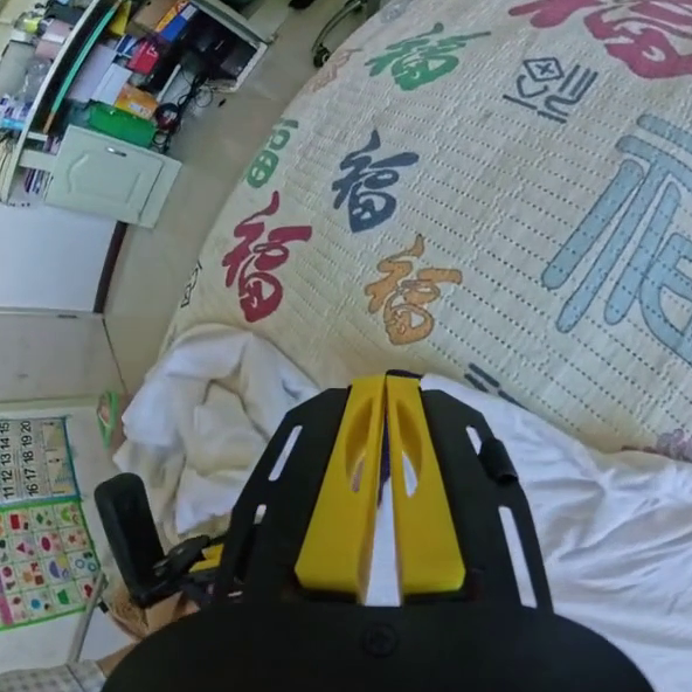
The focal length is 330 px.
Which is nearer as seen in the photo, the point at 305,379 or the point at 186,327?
the point at 305,379

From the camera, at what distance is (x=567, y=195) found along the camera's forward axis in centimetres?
16.9

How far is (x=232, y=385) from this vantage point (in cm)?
29.9

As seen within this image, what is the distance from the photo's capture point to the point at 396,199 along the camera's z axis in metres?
0.243

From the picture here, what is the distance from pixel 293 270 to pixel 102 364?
2395 millimetres

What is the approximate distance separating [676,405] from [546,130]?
19.8cm

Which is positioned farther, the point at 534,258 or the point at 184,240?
the point at 184,240

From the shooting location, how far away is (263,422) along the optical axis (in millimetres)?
250

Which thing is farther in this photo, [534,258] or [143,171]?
[143,171]

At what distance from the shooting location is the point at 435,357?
21.5 centimetres

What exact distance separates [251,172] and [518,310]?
34.0cm

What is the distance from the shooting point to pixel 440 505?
0.066 meters

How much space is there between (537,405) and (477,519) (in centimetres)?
14.1

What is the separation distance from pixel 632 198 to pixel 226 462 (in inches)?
12.81

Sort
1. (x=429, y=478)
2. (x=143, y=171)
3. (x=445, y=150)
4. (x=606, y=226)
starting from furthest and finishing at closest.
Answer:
(x=143, y=171) → (x=445, y=150) → (x=606, y=226) → (x=429, y=478)

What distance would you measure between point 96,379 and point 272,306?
2.257 m

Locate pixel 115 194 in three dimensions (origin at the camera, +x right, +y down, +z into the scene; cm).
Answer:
(-120.4, -80.7, 141.3)

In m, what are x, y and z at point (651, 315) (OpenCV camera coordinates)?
(0.172, -0.024, 0.136)

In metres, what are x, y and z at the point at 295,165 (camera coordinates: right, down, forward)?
(-0.056, -0.187, 0.319)

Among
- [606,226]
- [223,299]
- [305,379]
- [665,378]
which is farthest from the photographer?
[223,299]

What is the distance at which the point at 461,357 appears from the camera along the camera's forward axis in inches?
8.05

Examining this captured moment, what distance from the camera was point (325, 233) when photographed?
283 millimetres

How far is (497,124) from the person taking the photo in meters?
0.199
